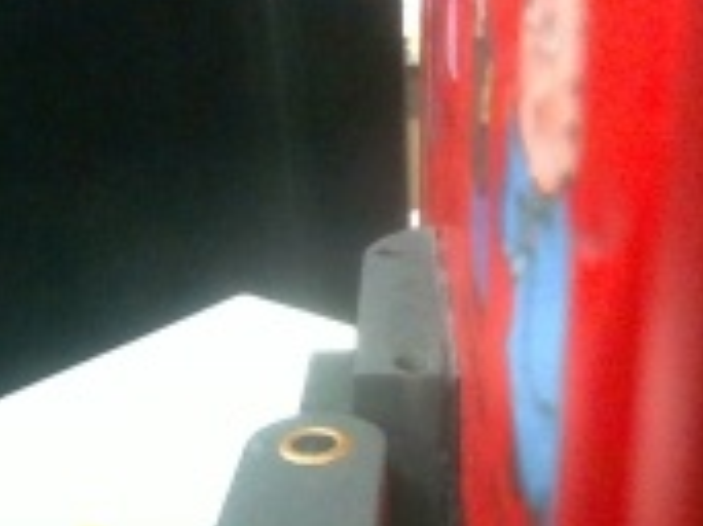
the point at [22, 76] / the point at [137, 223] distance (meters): 0.32
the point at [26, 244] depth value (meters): 1.42
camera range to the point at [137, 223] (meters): 1.57
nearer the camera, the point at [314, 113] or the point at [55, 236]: point at [55, 236]
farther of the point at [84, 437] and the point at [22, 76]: point at [22, 76]
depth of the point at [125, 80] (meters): 1.51
